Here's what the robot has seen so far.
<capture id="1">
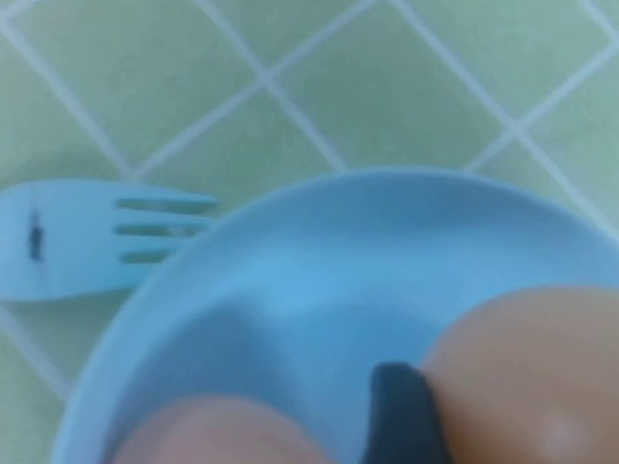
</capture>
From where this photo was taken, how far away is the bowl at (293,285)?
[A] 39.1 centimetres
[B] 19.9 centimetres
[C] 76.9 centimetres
B
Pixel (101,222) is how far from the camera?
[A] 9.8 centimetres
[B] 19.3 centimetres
B
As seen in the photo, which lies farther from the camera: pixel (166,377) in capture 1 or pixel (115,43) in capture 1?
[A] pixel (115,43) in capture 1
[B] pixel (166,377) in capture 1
A
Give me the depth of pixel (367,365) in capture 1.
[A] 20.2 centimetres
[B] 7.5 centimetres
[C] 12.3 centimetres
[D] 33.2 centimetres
A
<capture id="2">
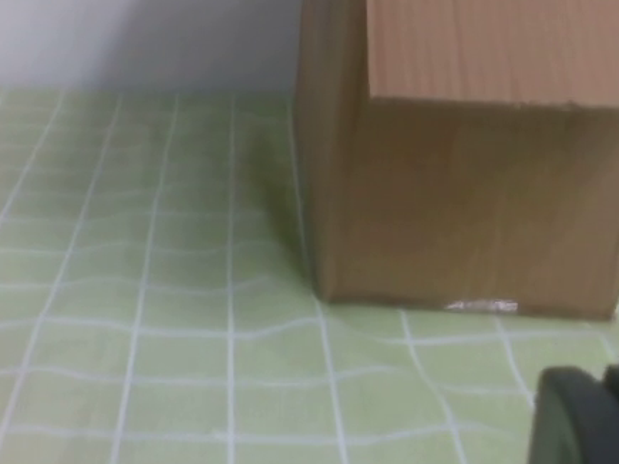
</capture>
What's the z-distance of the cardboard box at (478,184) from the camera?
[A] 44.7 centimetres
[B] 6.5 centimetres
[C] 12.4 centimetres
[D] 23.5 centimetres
A
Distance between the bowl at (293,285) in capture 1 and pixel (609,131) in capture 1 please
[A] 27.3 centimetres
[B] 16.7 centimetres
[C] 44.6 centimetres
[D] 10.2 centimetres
D
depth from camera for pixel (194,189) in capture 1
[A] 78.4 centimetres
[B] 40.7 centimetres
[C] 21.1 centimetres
C
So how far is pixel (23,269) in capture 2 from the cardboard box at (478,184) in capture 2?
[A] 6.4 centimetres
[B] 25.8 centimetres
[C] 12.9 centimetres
B
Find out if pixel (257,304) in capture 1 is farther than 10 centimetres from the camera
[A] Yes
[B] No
A
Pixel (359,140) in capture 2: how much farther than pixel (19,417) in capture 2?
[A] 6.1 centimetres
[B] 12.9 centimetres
A
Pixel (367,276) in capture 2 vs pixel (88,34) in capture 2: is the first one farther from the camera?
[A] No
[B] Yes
A
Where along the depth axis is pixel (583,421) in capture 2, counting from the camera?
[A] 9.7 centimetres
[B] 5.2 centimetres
A
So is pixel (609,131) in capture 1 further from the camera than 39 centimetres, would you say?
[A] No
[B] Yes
A
